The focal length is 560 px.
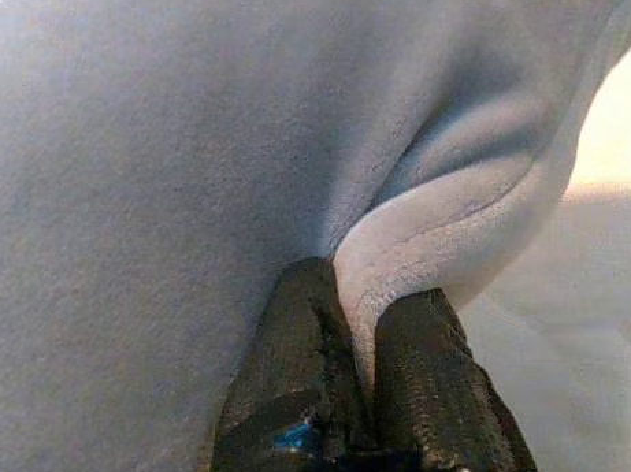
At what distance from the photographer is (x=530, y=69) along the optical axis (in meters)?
0.115

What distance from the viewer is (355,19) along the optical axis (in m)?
0.101

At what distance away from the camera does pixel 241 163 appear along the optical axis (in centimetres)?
9.1

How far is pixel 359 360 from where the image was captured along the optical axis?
0.076 meters

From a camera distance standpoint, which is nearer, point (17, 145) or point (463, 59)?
point (17, 145)

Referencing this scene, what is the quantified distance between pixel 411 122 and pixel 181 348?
5.6 cm

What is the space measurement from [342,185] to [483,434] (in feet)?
0.161

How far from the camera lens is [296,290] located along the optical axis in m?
0.082

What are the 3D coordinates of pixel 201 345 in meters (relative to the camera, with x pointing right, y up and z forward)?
(-0.017, -0.016, 0.082)

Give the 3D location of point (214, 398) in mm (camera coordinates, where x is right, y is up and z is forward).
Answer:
(-15, -24, 81)

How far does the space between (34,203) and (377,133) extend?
5.7 centimetres

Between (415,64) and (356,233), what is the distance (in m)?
0.035

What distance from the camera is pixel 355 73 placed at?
100mm

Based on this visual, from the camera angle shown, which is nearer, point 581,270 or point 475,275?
point 475,275

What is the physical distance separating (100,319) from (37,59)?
4.2 centimetres

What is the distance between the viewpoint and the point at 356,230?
9.1 cm

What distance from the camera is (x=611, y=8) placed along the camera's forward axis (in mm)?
146

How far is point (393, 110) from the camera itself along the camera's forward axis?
0.100 meters

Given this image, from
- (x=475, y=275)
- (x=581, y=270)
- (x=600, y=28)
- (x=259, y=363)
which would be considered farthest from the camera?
(x=581, y=270)

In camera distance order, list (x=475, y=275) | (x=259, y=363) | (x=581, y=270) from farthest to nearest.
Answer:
(x=581, y=270) → (x=475, y=275) → (x=259, y=363)

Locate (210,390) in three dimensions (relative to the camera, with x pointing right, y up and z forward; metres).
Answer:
(-0.016, -0.023, 0.081)

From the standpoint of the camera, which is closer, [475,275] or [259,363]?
[259,363]

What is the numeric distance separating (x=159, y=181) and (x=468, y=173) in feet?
0.174
